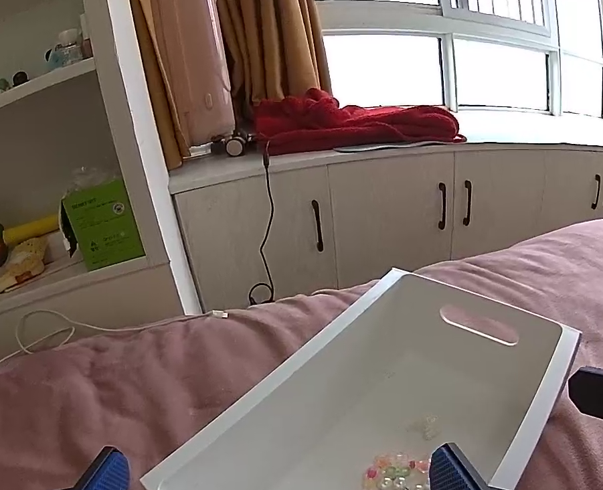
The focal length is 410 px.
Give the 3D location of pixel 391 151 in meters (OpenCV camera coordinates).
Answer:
(0.214, -0.231, 0.964)

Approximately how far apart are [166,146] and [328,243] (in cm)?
45.1

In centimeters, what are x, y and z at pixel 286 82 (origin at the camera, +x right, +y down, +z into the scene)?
(-3.9, -49.6, 117.4)

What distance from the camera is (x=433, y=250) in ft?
3.615

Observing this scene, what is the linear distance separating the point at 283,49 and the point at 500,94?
1.126 meters

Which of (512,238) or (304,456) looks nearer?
(304,456)

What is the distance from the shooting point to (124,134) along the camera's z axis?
0.492 meters

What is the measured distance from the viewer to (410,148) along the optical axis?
0.974 m

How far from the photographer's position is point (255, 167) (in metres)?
0.914

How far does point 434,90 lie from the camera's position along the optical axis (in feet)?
5.283

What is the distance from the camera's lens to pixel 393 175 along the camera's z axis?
0.989 m

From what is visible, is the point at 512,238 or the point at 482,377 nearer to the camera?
the point at 482,377

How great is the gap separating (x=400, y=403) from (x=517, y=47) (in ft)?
6.303

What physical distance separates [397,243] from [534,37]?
1431mm

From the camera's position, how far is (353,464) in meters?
0.300

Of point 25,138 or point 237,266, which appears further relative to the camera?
point 237,266

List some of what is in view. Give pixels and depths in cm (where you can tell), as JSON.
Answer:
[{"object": "white plastic bin", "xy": [532, 407], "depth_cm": 21.5}, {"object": "green box", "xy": [102, 221], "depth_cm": 52.6}, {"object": "pink suitcase", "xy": [185, 78], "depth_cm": 94.3}, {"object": "red blanket", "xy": [352, 118], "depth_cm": 104.6}, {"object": "tiny clear charm", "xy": [426, 426]}]

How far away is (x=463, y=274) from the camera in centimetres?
52.9
